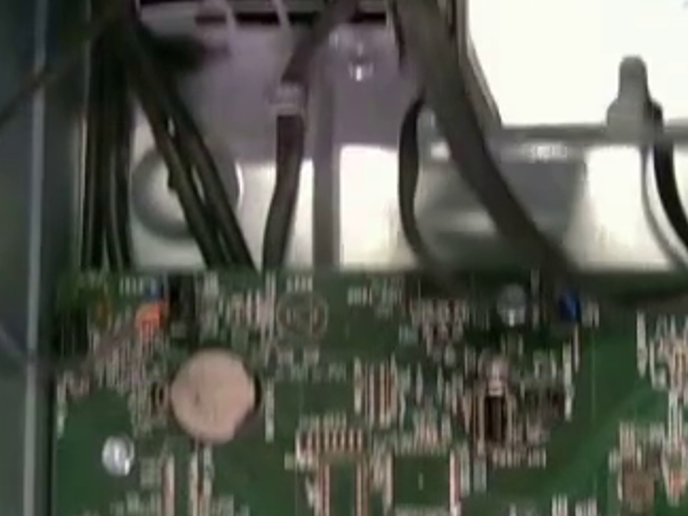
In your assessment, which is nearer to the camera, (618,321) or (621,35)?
(621,35)

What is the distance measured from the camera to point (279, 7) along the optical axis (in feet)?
0.69

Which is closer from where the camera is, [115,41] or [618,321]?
[618,321]

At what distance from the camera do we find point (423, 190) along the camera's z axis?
0.22 m

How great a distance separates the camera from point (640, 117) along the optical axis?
0.405 ft

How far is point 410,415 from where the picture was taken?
0.649 feet

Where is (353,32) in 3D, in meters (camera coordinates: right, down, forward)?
(0.003, -0.057, 0.222)

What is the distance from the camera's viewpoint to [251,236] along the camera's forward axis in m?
0.22

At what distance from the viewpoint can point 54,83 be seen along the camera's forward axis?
21.6cm

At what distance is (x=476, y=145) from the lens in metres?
0.14

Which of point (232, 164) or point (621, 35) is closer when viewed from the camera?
point (621, 35)

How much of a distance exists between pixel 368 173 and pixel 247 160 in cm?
3.2

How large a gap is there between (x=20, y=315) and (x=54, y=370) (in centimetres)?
1.7

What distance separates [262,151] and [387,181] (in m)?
0.03

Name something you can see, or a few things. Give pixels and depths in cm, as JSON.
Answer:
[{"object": "round silver battery", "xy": [213, 391], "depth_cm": 19.6}, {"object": "green board", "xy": [400, 483], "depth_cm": 19.5}]

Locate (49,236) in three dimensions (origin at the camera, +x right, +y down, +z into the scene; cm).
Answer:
(-7.1, -0.5, 21.0)

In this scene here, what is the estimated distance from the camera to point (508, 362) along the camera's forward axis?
0.19 metres

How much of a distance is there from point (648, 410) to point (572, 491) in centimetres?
2.7
